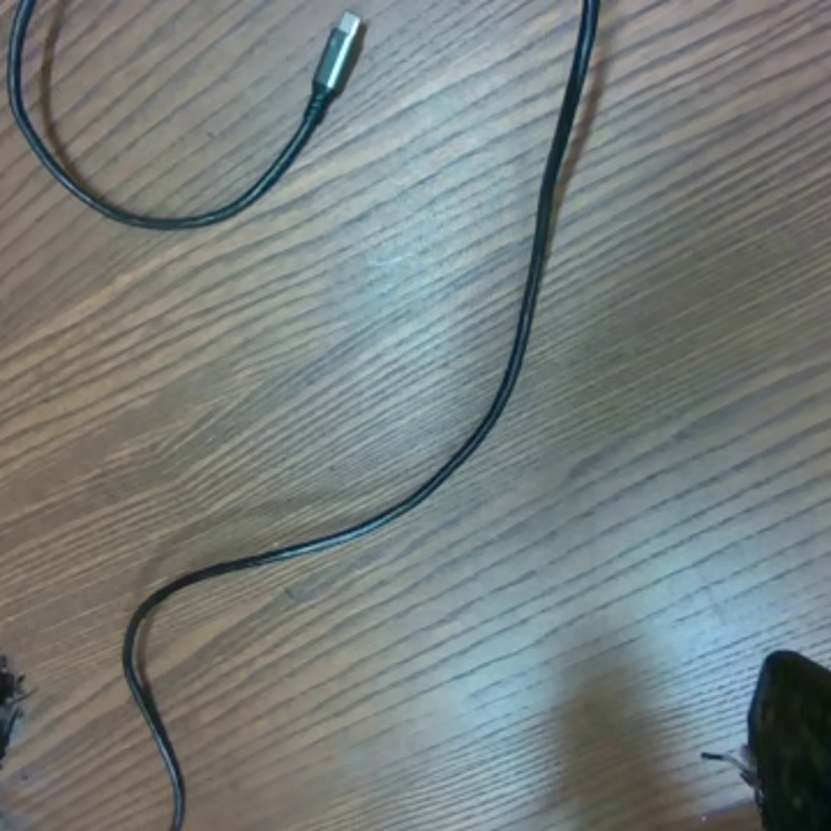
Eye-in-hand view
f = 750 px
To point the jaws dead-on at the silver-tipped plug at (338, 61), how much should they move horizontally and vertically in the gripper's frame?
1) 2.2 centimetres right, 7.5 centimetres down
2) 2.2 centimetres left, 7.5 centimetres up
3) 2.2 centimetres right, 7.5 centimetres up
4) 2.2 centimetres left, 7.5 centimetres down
2)
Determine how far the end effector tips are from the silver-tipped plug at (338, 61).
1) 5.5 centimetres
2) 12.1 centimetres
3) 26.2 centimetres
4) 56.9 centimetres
3)
